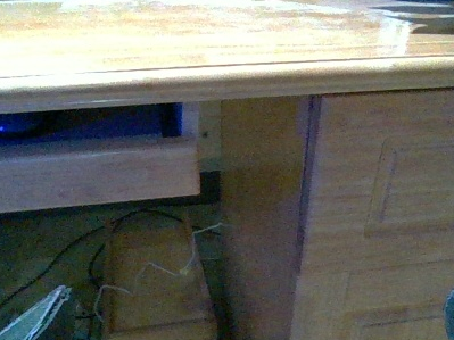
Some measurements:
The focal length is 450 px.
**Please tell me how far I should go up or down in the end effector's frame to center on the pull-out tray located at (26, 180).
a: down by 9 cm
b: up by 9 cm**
a

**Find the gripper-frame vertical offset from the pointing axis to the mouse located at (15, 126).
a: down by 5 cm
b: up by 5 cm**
a

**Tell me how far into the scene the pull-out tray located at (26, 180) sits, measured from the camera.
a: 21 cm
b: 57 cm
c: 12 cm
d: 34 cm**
d

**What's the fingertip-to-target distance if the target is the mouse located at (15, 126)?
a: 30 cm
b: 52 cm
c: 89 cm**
a

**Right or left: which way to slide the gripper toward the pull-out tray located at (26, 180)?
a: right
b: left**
b

